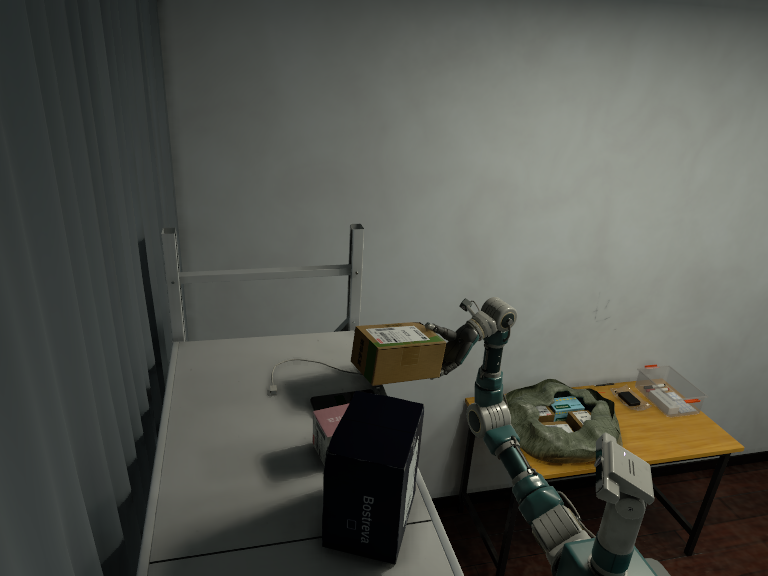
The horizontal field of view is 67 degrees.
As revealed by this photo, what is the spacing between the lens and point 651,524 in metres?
3.308

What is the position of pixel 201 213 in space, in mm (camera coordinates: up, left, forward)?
(295, 723, 2310)

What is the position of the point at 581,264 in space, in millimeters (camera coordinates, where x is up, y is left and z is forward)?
(115, -968, 2859)

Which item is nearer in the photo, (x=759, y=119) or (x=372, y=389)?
(x=372, y=389)

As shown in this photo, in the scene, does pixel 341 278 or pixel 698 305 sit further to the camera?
pixel 698 305

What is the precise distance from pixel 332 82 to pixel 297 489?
162.8 cm

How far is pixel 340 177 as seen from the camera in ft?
7.826

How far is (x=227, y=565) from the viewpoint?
92.1 cm

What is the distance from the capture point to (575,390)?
2966 millimetres

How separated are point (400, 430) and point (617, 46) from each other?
2164 mm

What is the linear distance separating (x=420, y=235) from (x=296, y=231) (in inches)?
21.53

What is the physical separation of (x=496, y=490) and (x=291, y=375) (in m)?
2.340

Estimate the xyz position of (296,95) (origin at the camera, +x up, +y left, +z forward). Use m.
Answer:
(0.730, 0.332, 2.212)

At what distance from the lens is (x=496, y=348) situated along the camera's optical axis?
4.947 feet

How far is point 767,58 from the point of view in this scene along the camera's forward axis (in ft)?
8.637

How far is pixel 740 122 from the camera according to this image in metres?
2.739

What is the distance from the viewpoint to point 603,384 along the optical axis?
3.206 metres

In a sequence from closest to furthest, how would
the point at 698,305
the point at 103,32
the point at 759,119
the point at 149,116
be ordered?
the point at 103,32 → the point at 149,116 → the point at 759,119 → the point at 698,305

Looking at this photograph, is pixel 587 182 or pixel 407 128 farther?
pixel 587 182

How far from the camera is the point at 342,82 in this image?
2.232m

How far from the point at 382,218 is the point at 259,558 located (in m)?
1.742

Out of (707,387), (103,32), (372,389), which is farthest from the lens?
(707,387)

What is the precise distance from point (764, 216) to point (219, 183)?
2.709 m
